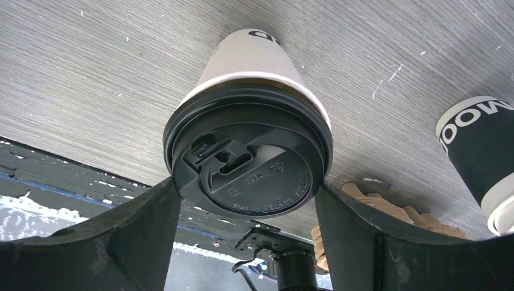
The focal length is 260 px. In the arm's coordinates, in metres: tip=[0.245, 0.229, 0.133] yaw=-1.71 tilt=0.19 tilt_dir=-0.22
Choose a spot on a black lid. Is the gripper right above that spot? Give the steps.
Black lid: at (248, 136)
Going straight down, the gripper lands at: (248, 180)
Error right in the picture ≈ 0.001 m
Error up in the picture ≈ 0.042 m
Picture right, in the arm's axes = (cos(yaw), sin(yaw)) = (cos(-1.71), sin(-1.71)) = (-0.139, -0.990)
Picture up, in the arm's axes = (-sin(yaw), cos(yaw)) = (0.990, -0.139)
Move = error right × picture right + error up × picture up = 0.001 × (-0.139, -0.990) + 0.042 × (0.990, -0.139) = (0.041, -0.007) m
Target = tip + move = (0.245, 0.229) + (0.041, -0.007) = (0.286, 0.222) m
Length of the move = √(0.041² + (-0.007)²) = 0.042 m
Lined up (within 0.02 m)? 0.042 ≥ 0.02, so no
